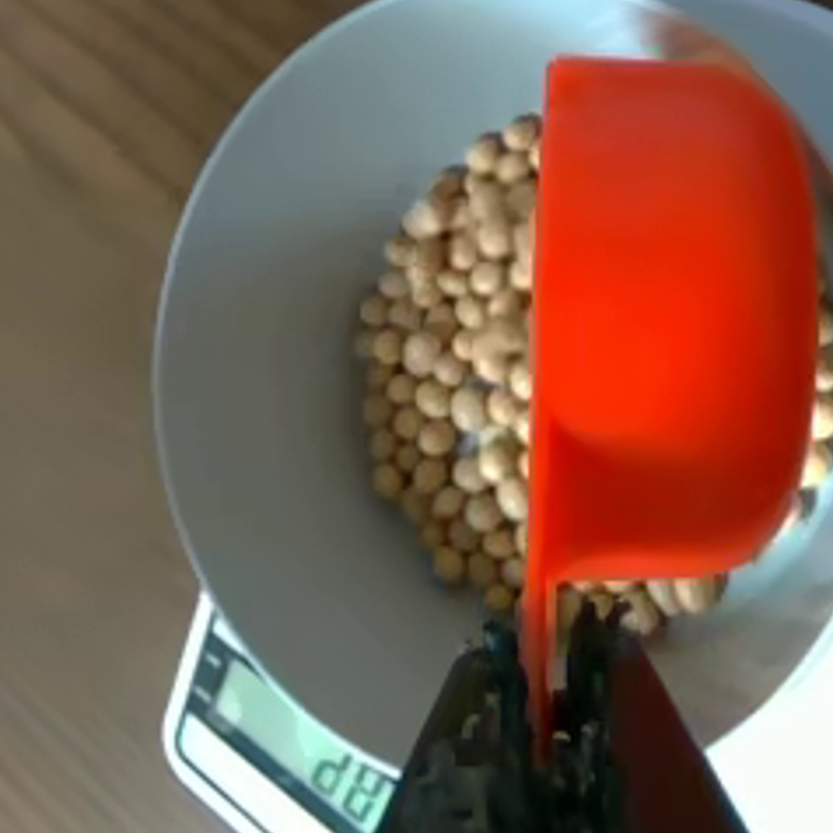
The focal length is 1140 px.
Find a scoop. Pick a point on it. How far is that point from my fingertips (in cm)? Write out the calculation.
Where the fingertips would meet: at (515, 743), depth: about 9.5 cm
Scoop: at (677, 334), depth: about 9.9 cm
Ahead = object depth - fingertip depth = 9.9 - 9.5 = 0.4 cm
Right of the fingertips: about 1.4 cm
Down from the fingertips: about -3.4 cm
Total distance = sqrt(ahead^2 + right^2 + down^2) = sqrt(0.4^2 + 1.4^2 + (-3.4)^2) = 3.7 cm
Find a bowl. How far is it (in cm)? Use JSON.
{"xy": [250, 302], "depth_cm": 20.0}
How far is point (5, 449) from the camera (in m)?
0.330
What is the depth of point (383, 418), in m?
0.214
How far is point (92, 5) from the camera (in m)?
0.313
